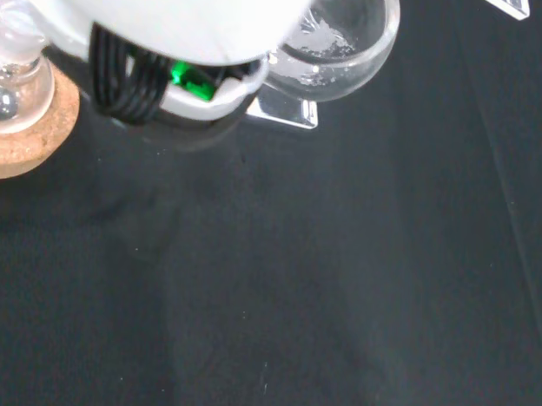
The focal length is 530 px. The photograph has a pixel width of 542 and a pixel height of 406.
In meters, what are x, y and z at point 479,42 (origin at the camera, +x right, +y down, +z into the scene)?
(0.231, -0.178, 0.594)

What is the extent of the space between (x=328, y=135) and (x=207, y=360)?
19.7cm

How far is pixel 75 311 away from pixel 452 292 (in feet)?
1.073

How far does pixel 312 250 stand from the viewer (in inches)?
15.03

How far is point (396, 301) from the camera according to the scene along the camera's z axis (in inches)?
16.68

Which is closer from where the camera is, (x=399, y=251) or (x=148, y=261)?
(x=148, y=261)

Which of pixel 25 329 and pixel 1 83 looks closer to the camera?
pixel 1 83

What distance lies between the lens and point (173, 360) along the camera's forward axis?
0.301m

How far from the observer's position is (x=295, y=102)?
40.0 cm

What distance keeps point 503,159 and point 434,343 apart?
239 mm

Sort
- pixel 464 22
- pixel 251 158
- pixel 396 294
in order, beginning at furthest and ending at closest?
pixel 464 22 > pixel 396 294 > pixel 251 158

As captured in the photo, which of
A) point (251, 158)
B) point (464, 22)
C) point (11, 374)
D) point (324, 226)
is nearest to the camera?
point (11, 374)

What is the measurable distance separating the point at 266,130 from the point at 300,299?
0.400ft

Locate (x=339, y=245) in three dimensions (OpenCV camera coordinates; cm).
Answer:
(5.1, 3.2, 39.9)

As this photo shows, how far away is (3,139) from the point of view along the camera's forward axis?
0.801ft

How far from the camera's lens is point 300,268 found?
14.61 inches

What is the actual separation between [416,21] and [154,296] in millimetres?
386

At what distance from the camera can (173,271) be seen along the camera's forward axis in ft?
1.025

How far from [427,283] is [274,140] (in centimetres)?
18.8

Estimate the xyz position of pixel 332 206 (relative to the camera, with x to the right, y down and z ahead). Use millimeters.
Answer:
(47, 3, 403)

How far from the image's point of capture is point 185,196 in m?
0.328

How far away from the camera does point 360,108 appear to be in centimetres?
44.8

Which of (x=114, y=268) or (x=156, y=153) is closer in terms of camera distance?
(x=114, y=268)
